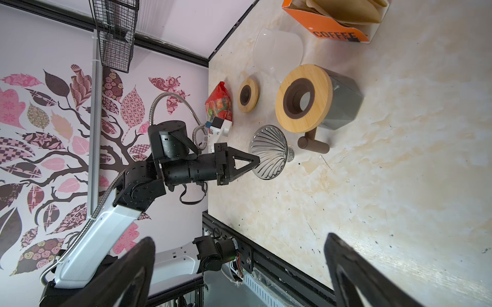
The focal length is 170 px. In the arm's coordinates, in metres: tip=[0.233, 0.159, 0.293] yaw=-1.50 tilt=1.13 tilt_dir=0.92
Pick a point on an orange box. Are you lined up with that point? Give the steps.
Orange box: at (325, 28)
Where the gripper would land, going straight down: (405, 203)
Error right in the image ≈ -0.056 m
Error up in the image ≈ 0.280 m
Image right, in the arm's axes = (cos(yaw), sin(yaw)) = (cos(-1.50), sin(-1.50)) = (0.071, -0.997)
Image up, in the arm's axes = (-sin(yaw), cos(yaw)) = (0.997, 0.071)
Move = error right × image right + error up × image up = -0.056 × (0.071, -0.997) + 0.280 × (0.997, 0.071) = (0.275, 0.076) m
Target = tip + move = (0.233, 0.159) + (0.275, 0.076) = (0.508, 0.235) m
Distance to move = √(0.275² + 0.076²) = 0.285 m
Lined up (within 0.02 m)? 0.285 ≥ 0.02, so no
